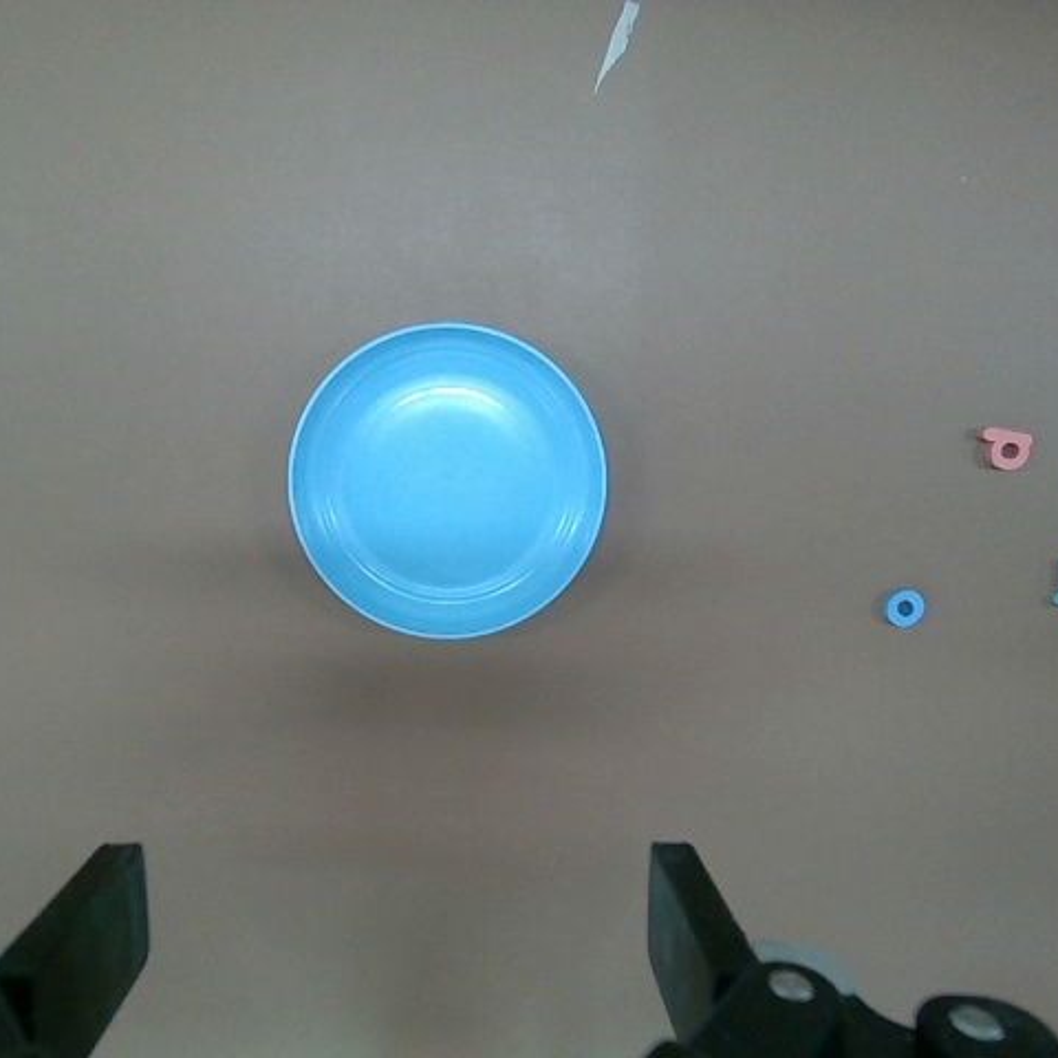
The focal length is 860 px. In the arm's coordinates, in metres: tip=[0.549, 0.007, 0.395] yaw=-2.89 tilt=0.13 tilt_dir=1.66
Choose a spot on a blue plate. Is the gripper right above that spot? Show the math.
Blue plate: at (444, 450)
Where the gripper would land: (450, 503)
Error right in the image ≈ -0.004 m
Error up in the image ≈ 0.034 m
Image right, in the arm's axes = (cos(yaw), sin(yaw)) = (cos(-2.89), sin(-2.89)) = (-0.969, -0.249)
Image up, in the arm's axes = (-sin(yaw), cos(yaw)) = (0.249, -0.969)
Move = error right * image right + error up * image up = -0.004 * (-0.969, -0.249) + 0.034 * (0.249, -0.969) = (0.012, -0.032) m
New position = tip + move = (0.549, 0.007) + (0.012, -0.032) = (0.561, -0.025) m
Distance to move = sqrt(0.012^2 + (-0.032)^2) = 0.034 m
Lined up (within 0.02 m)? 0.034 >= 0.02, so no
